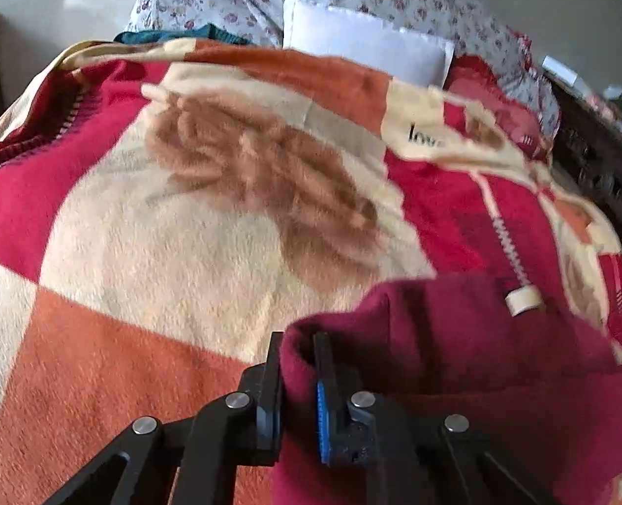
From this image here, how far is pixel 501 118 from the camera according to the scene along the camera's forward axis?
621mm

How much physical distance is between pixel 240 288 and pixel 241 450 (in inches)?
3.60

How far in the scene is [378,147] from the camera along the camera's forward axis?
0.316 metres

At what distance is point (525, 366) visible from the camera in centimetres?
15.3

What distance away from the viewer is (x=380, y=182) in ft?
0.858

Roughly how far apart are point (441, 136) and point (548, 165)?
58.9 centimetres

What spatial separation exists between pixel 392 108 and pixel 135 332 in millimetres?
367

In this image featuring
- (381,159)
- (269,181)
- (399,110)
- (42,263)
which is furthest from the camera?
(399,110)

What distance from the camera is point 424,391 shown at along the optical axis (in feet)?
0.435

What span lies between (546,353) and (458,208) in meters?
0.181

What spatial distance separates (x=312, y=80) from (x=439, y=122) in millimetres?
173

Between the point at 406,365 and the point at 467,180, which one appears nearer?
the point at 406,365

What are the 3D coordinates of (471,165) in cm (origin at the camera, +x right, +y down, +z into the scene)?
(20.8, -11.3, 34.1)

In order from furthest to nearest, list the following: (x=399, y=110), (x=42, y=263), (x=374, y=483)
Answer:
(x=399, y=110) → (x=42, y=263) → (x=374, y=483)

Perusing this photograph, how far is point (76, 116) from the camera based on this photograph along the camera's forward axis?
0.235m

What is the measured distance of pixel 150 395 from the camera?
0.406ft

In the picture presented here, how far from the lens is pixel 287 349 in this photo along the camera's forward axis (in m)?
0.099

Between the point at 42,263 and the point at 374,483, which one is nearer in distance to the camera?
the point at 374,483

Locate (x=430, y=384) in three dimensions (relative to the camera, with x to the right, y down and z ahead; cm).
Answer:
(6.1, 6.7, 13.5)

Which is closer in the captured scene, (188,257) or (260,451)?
(260,451)

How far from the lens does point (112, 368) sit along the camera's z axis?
0.122m

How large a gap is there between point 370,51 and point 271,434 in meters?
0.664

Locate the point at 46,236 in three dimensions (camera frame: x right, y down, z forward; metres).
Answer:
(-0.160, -0.011, 0.132)
